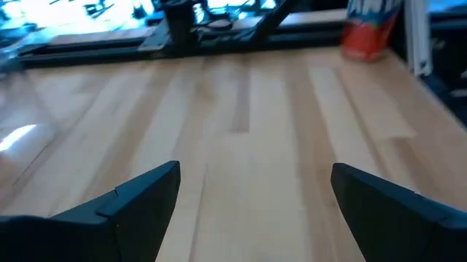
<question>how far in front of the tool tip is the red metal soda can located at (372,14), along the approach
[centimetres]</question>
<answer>25.4 cm</answer>
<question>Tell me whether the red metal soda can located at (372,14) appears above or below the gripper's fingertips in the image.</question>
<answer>Above</answer>
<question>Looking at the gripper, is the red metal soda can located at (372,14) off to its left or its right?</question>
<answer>Right</answer>
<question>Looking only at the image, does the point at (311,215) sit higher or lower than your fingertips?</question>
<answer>Lower</answer>
